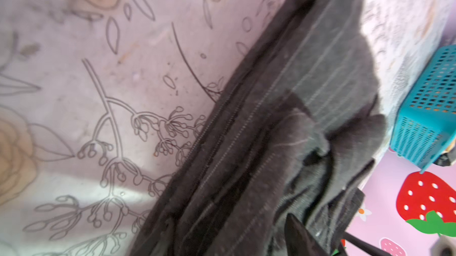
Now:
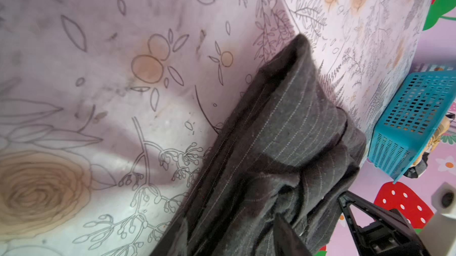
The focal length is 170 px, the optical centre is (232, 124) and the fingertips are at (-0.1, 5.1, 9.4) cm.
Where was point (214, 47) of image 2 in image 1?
out of view
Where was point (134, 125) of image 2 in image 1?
[88, 72]
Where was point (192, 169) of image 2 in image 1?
[181, 143]
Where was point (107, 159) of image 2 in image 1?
[54, 118]
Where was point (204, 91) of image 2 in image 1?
[187, 34]
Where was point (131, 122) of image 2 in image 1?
[81, 67]
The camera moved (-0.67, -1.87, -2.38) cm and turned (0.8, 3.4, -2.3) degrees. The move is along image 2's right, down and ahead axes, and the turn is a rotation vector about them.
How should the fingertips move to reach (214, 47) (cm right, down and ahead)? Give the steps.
Match in image 1: out of view, so can't triangulate
Estimated depth ~ 8.9 cm
Right of the camera ~ -1.0 cm
Down from the camera ~ -3.7 cm
From the fingertips = (right, down, depth) - fingertips = (-1.0, -3.7, 8.9) - (-0.1, 5.1, 9.4) = (-0.9, -8.8, -0.5) cm
Between the fingers? no
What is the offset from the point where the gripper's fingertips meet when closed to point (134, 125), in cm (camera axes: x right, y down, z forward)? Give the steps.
Match in image 1: (88, 72)
Lens distortion: small
Corrected for the turn = (88, 72) rotated by (-0.8, -3.4, 2.3) degrees = (73, 66)
Disparity in x = 73 - 134 = -61 px
Pixels from centre = 73 - 232 = -159 px
Depth = (focal length * move right - pixels from centre * move ahead) / disparity = (170 * (-0.67) - (-159) * (-2.38)) / (-61) = (-113.9 - 378.42) / (-61) = -492.32 / (-61) = 8.1 cm
Right of the camera = (x - centre x) * depth / focal length = (134 - 232) * 8.1 / 170 = -4.7 cm
Down from the camera = (y - centre y) * depth / focal length = (125 - 124) * 8.1 / 170 = 0.0 cm
From the fingertips = (right, down, depth) - fingertips = (-4.7, 0.0, 8.1) - (-0.1, 5.1, 9.4) = (-4.6, -5.1, -1.3) cm
Between the fingers? no
